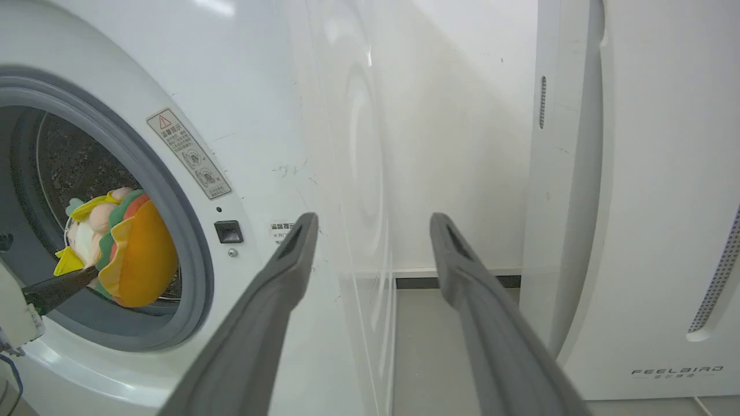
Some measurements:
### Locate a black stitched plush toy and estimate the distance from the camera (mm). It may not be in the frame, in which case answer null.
null

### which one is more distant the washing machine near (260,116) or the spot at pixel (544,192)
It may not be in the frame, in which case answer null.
the spot at pixel (544,192)

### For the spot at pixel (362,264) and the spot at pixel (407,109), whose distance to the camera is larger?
the spot at pixel (407,109)

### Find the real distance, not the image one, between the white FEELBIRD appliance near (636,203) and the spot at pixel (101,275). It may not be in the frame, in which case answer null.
approx. 627 mm

